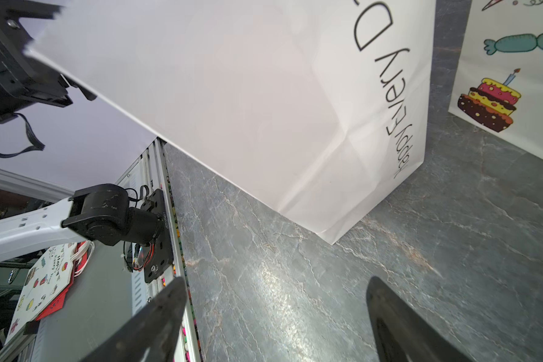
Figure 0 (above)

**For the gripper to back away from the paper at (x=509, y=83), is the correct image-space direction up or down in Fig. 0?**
Down

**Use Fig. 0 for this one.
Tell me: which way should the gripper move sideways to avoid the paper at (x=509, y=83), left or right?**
Left

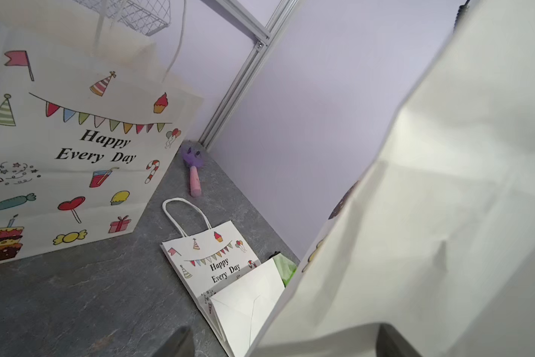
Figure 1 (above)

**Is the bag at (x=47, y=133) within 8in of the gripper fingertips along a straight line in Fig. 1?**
No

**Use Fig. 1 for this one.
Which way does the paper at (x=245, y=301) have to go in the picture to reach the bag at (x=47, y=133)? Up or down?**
Up

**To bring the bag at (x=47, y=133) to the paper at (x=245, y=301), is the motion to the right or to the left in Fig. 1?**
Right

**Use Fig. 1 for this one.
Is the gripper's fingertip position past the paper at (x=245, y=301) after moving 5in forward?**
No

